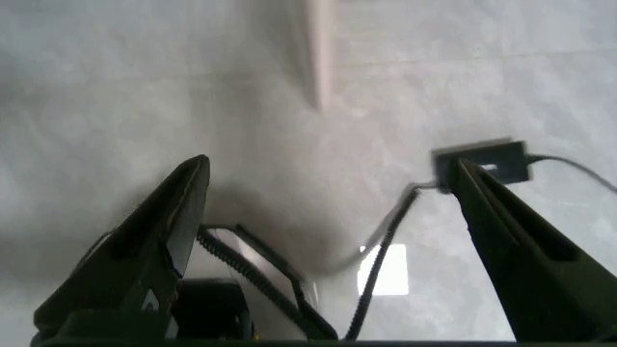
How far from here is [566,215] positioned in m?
0.73

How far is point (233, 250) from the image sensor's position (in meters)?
0.55

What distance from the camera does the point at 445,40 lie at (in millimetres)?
756

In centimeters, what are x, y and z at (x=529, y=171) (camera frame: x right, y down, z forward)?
(51.4, -0.4, 73.2)

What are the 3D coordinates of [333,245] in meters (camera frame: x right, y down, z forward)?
(0.060, 0.174, 0.761)

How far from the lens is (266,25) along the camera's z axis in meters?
0.79

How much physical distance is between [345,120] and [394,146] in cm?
13.1

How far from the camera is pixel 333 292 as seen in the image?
29.82 inches

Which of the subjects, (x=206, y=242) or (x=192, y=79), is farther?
(x=192, y=79)

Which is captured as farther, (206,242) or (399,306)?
(399,306)

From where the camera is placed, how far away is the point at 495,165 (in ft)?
2.30

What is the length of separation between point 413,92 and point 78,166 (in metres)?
0.86

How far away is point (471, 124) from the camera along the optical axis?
0.74 meters

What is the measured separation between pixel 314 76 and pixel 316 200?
300 millimetres

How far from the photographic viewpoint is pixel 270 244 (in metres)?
0.77

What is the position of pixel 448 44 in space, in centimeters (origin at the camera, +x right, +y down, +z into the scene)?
(33.6, -30.6, 75.5)

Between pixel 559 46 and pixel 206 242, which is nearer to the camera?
pixel 206 242

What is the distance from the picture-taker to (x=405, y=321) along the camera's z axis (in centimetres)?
74.5

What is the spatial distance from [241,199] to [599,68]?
89.1cm

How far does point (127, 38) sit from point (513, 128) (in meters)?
0.98

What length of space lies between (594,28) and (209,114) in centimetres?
93.1
